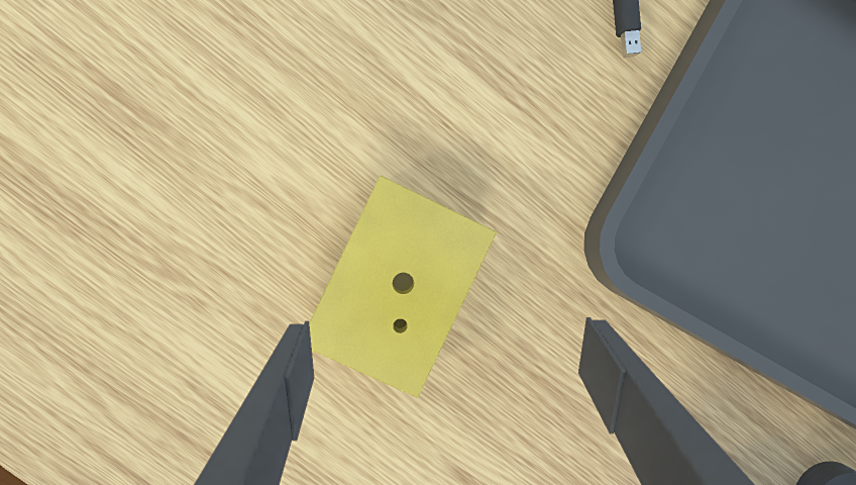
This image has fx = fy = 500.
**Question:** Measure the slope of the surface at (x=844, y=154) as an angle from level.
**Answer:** 0 deg.

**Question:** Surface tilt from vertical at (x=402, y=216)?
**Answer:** 90 deg.

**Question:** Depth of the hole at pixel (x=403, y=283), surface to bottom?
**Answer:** 12 mm.

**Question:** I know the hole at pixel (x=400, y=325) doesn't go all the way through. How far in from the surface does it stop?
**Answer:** 11 mm.

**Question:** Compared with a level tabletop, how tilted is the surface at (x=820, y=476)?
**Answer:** 90 deg.

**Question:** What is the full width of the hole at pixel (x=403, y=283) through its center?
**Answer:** 10 mm.

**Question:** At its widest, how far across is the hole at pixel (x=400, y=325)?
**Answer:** 7 mm.

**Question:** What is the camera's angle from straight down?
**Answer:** 5 deg.

